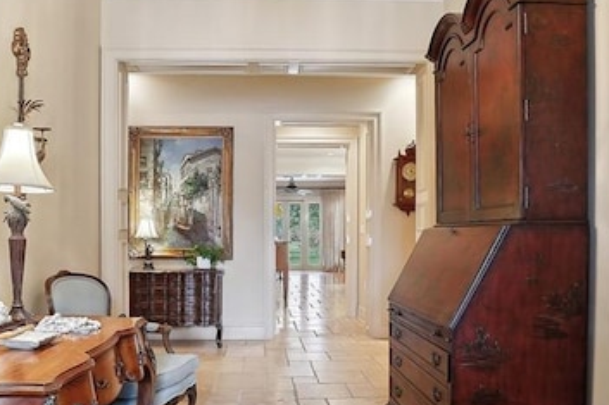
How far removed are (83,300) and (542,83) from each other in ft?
8.32

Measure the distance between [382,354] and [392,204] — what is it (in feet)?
5.57

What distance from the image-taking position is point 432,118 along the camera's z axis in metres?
4.30

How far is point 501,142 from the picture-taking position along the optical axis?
245 cm

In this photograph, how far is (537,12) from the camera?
7.65ft

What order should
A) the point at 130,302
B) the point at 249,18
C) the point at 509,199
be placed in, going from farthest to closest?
the point at 130,302 → the point at 249,18 → the point at 509,199

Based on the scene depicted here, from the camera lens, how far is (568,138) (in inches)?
91.8

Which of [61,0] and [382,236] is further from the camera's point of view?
[382,236]

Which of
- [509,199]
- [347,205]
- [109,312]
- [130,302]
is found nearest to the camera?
[509,199]

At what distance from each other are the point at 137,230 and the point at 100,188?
5.54 ft

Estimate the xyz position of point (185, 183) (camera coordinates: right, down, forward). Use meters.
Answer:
(-1.27, -0.19, 5.65)

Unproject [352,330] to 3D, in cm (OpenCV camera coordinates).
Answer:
(56, 151, 626)

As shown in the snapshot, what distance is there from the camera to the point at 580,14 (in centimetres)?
236

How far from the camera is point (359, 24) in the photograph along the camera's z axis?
13.8ft

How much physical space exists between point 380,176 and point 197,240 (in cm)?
211

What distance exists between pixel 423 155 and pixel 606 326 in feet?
7.83

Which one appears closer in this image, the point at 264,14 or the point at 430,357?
the point at 430,357

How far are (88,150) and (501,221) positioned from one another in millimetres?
2757

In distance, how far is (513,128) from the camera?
2.36 metres

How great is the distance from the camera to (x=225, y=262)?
563 centimetres

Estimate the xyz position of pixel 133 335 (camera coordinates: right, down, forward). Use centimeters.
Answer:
(-70, 55, 214)

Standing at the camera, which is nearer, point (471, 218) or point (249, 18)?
point (471, 218)

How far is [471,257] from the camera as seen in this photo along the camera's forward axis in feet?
7.87
